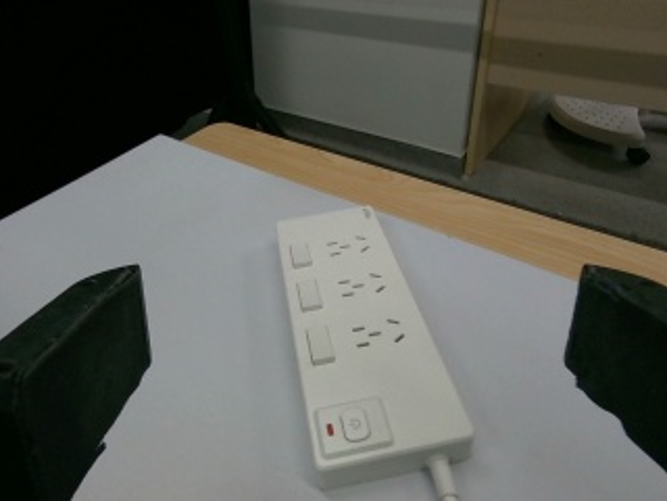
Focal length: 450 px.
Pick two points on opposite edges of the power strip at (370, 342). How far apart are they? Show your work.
True size ≈ 8.3 cm
Edges: (297, 355), (428, 332)
Apparent size = √((428 - 297)² + (355 - 332)²) = 133 px
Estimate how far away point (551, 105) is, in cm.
168.3
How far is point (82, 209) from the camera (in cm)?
47.7
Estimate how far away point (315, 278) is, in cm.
32.9
